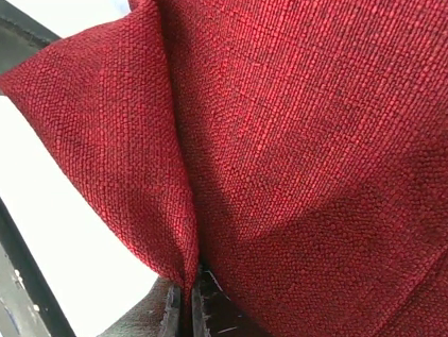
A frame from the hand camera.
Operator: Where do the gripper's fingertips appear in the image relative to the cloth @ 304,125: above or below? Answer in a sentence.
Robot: In the image, the gripper's fingertips are below the cloth @ 304,125.
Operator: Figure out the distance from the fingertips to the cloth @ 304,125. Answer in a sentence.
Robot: The gap between the jaw tips and the cloth @ 304,125 is about 6.9 cm.
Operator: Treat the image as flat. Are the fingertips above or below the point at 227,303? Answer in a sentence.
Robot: In the image, the fingertips are above the point at 227,303.
